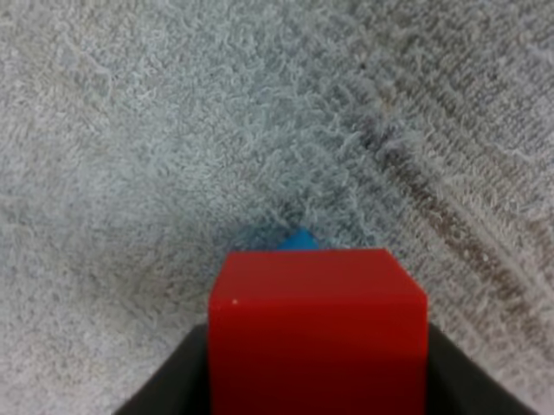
the point at (464, 381)-to-point at (106, 187) depth gap: 95 mm
the point at (383, 166) distance from the point at (175, 98): 72 mm
depth of the point at (208, 38): 167 mm
the point at (344, 139) depth from viewpoint: 174 mm
the point at (262, 83) distance to camera: 170 mm
